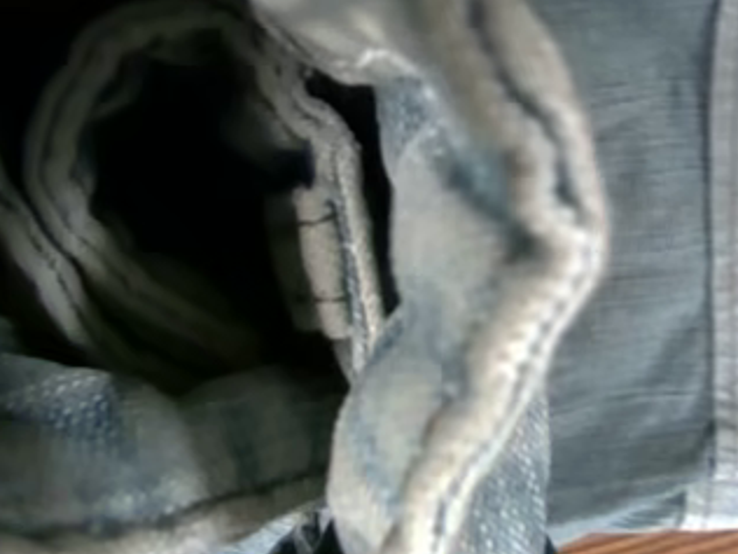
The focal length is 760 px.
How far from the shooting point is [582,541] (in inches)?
10.13

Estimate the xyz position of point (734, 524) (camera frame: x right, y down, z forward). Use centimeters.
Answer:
(12.6, 8.5, 25.5)

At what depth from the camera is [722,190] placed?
21.8 centimetres

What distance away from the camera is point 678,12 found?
0.660ft

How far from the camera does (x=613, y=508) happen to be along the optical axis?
0.253 meters

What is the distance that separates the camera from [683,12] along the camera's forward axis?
201 mm

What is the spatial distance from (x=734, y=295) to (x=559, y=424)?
0.069 m

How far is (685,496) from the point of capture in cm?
25.1

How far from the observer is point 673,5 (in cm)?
20.1

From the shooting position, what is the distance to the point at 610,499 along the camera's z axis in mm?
251

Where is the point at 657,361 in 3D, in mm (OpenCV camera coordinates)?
(92, 27, 235)

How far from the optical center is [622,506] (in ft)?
0.828

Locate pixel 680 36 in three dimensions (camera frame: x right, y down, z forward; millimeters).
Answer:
(89, -68, 204)
